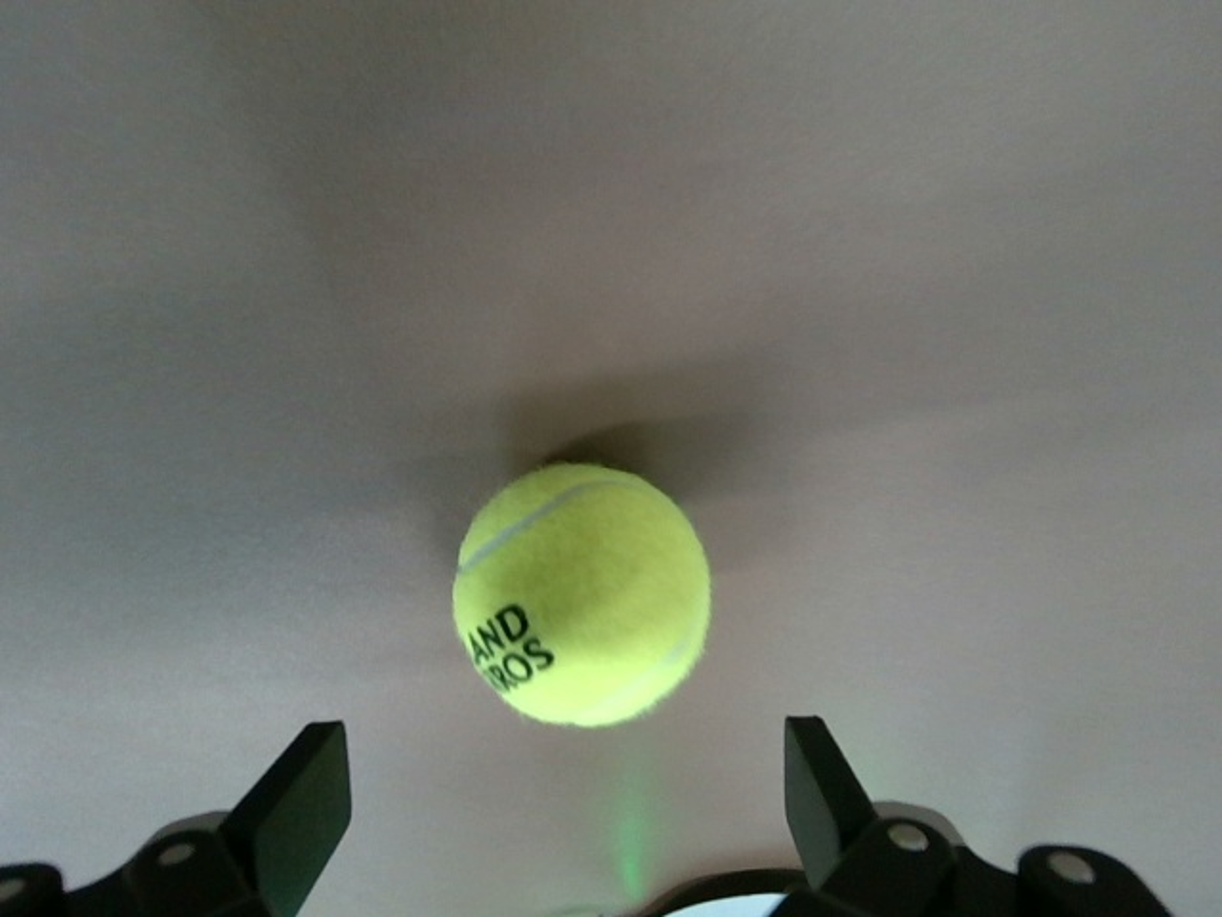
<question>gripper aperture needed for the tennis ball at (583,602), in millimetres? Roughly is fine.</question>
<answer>61 millimetres.</answer>
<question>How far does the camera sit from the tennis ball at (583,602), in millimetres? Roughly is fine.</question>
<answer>160 millimetres.</answer>
